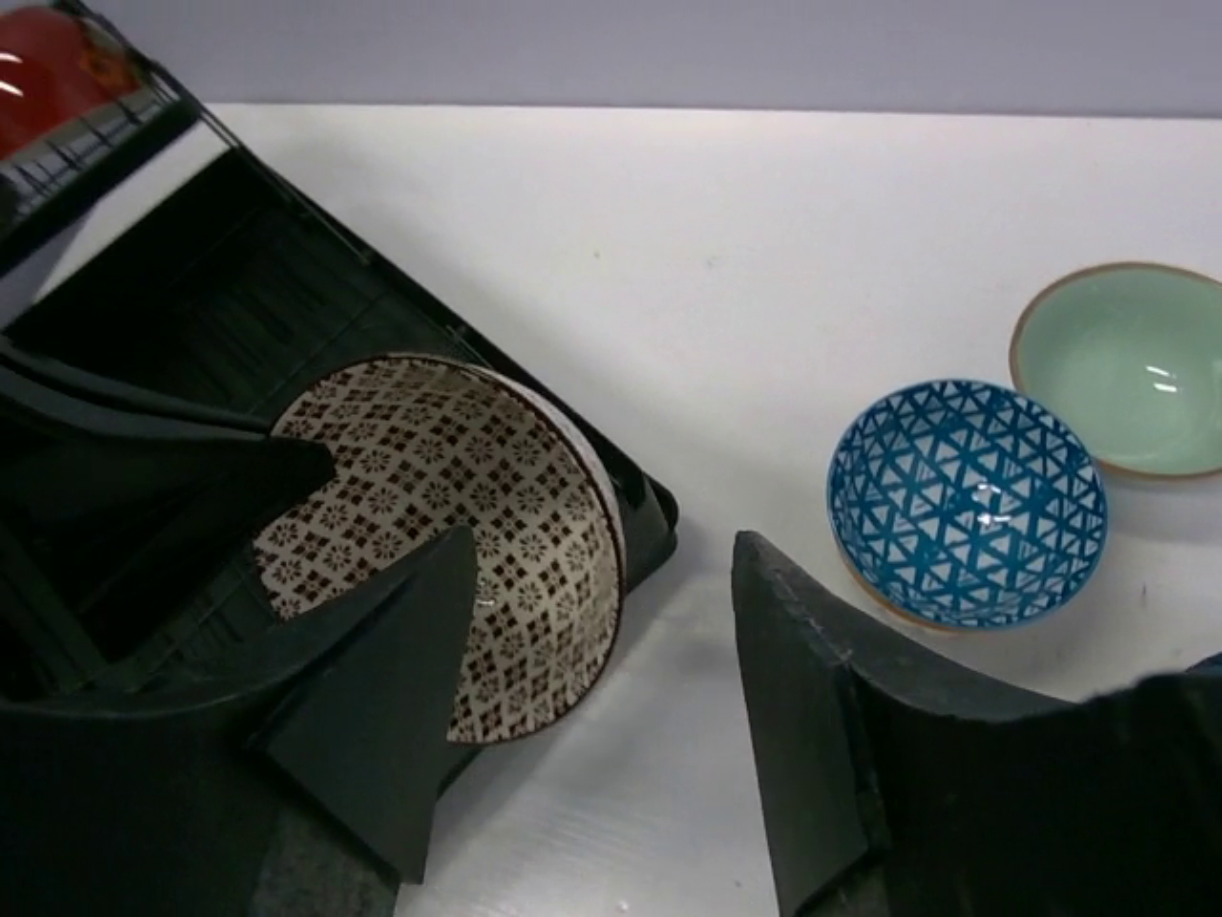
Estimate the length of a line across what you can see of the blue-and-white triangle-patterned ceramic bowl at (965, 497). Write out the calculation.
Physical span ≈ 11.6 cm
Opposite edges: (829, 505), (1106, 505)
Apparent span = 1106 - 829 = 277 px
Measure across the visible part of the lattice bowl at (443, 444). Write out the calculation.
Physical span ≈ 11.2 cm
Opposite edges: (285, 414), (610, 651)
Apparent span = √((610 - 285)² + (651 - 414)²) = 402 px
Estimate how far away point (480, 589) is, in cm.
24.9
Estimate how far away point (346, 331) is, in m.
0.509
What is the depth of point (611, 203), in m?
0.549
